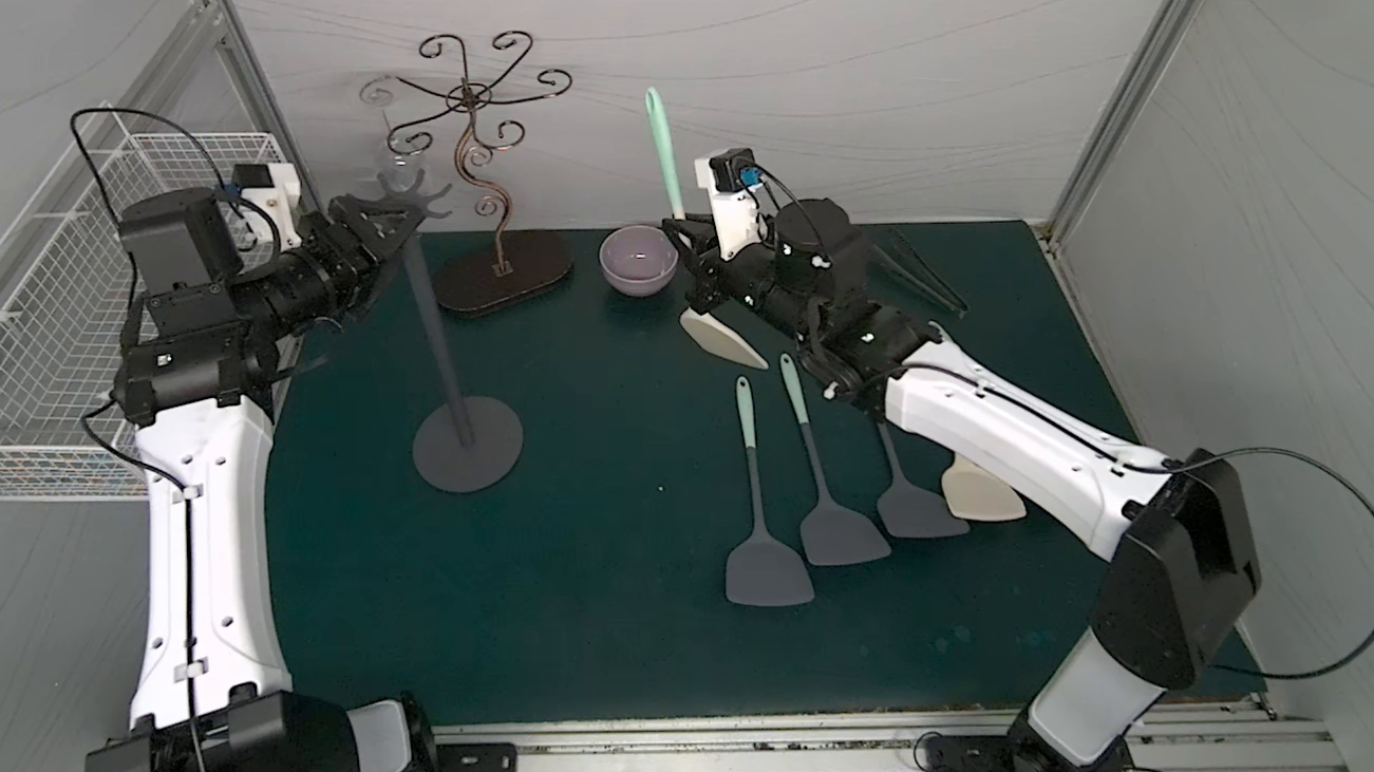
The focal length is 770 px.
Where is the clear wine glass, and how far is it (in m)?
(378, 91), 0.937 m
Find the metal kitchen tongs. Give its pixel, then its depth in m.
(960, 306), 1.143 m
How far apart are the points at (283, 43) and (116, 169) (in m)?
0.33
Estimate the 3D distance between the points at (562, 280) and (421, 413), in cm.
27.8
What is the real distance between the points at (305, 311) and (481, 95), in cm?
44.0
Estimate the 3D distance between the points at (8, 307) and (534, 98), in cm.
52.1
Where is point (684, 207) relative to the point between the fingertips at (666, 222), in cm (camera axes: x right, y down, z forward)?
1.7, -1.3, -1.7
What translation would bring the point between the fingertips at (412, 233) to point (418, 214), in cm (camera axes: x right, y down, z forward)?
1.6, -1.3, -3.3
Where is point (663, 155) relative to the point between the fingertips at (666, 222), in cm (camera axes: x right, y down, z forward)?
-0.3, -5.8, -4.3
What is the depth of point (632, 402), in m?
1.03
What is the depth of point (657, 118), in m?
0.71
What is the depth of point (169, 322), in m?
0.52
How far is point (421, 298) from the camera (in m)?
0.78
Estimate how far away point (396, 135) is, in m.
0.88
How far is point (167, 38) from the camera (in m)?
0.88
